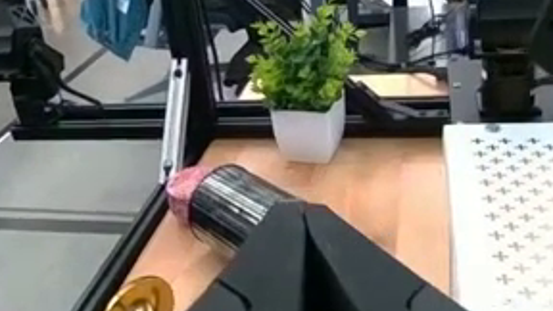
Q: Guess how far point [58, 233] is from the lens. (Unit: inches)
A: Roughly 85.0 in from the viewpoint.
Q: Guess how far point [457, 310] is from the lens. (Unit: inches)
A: Roughly 2.8 in from the viewpoint.
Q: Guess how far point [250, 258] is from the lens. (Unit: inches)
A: Roughly 3.2 in from the viewpoint.
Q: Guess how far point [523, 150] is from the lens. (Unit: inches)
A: Roughly 14.7 in from the viewpoint.
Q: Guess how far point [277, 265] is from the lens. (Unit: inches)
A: Roughly 3.1 in from the viewpoint.
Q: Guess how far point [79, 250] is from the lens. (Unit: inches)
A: Roughly 80.8 in from the viewpoint.
